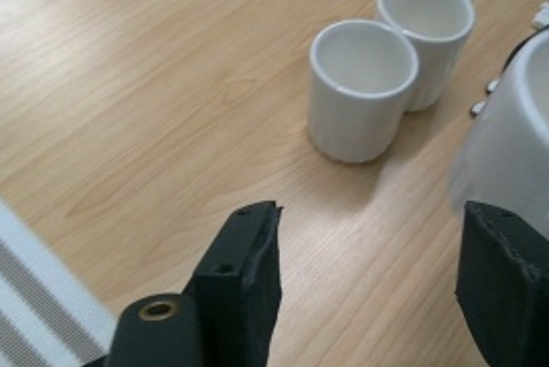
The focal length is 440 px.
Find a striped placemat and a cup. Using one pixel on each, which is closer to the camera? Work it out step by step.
Striped placemat: at (9, 319), depth: about 22.9 cm
Cup: at (361, 53), depth: about 27.6 cm
Depths: 22.9 < 27.6
Closer to the camera: striped placemat
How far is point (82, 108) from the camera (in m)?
0.291
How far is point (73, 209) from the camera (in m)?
0.259
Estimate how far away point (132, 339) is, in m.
0.065
